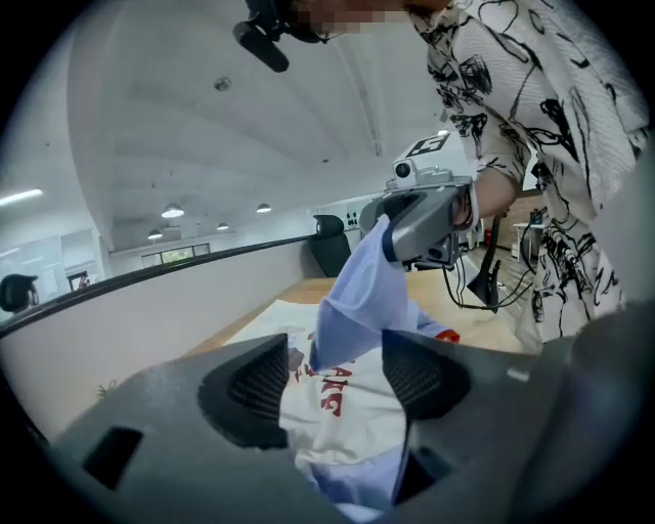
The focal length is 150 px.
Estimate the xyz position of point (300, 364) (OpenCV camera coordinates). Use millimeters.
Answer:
(-65, 211, 270)

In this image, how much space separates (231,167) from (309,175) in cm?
260.3

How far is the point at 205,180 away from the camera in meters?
3.443

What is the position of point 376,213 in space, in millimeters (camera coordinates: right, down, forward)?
(39, -42, 135)

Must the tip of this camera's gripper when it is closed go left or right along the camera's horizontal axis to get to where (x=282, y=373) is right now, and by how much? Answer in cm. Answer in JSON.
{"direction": "left", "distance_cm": 3.6}

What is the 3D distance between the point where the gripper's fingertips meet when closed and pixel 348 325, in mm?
15

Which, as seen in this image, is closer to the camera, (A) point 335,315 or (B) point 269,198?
(A) point 335,315

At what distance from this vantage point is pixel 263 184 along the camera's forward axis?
5.104 metres

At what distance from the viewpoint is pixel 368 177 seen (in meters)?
4.855

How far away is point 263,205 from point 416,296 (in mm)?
5561

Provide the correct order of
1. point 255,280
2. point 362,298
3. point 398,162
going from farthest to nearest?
point 255,280
point 398,162
point 362,298

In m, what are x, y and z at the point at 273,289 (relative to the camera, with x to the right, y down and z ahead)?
(-0.284, 0.144, 0.710)

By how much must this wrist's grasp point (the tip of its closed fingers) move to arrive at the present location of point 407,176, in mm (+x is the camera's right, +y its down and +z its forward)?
(76, -147, 43)

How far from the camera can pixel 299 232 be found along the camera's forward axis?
6.041 m

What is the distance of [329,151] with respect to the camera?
416.6 centimetres

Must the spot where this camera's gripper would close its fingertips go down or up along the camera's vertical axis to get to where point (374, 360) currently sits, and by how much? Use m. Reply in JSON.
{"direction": "down", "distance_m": 0.130}

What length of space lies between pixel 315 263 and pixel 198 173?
4.546 meters

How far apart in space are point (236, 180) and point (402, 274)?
18.885 feet

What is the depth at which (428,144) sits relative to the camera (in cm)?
14.5

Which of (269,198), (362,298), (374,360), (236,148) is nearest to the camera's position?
(362,298)

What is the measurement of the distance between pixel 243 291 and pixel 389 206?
59.8cm

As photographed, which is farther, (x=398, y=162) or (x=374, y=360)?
(x=374, y=360)

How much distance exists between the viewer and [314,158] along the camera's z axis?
4375 mm

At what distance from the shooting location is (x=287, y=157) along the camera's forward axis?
3.953m

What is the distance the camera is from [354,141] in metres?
3.809

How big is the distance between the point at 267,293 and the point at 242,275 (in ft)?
0.518

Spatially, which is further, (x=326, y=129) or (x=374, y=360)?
(x=326, y=129)
